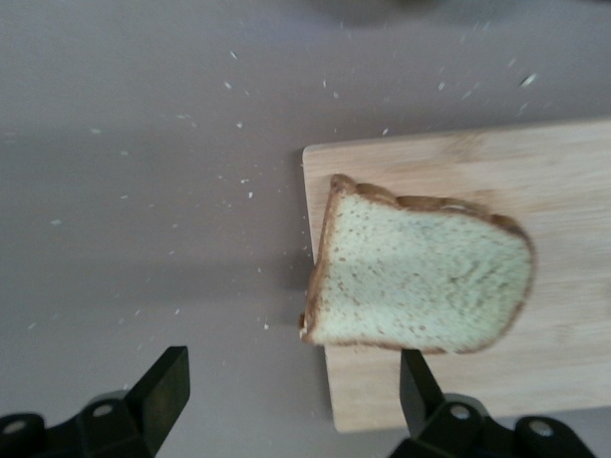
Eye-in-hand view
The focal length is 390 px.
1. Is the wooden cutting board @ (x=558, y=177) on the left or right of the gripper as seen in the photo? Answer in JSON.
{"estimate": "right"}
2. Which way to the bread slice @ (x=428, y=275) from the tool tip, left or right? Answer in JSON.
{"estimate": "right"}
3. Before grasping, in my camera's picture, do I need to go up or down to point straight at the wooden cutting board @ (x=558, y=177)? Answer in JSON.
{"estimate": "up"}
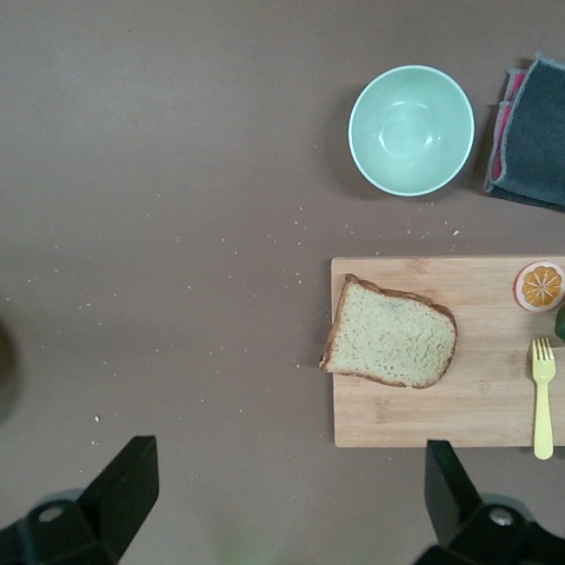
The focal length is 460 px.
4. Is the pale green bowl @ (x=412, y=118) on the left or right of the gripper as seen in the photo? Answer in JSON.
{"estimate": "right"}
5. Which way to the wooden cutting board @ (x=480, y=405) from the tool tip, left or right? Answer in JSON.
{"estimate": "right"}
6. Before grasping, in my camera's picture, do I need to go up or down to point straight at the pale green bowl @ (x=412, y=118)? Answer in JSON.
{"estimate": "up"}
